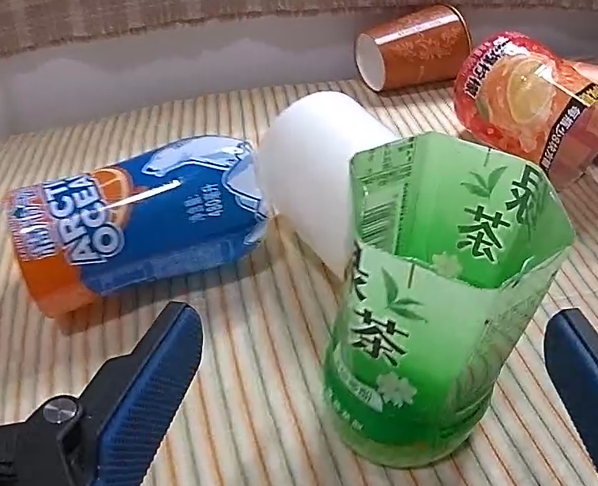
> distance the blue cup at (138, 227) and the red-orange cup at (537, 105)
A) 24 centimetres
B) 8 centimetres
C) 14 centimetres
A)
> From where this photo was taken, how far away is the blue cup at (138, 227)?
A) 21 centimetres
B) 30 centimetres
A)
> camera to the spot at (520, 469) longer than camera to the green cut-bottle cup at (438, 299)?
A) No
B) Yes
B)
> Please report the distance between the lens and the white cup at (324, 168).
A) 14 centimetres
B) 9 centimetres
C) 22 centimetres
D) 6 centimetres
C)
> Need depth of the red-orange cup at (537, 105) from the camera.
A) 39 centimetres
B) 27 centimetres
B)
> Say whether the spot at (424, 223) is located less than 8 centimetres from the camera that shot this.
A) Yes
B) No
B)
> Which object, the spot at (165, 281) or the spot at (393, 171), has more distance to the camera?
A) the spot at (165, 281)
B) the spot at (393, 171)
A)
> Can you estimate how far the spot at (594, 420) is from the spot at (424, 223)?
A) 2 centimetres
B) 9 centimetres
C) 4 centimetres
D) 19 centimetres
B)
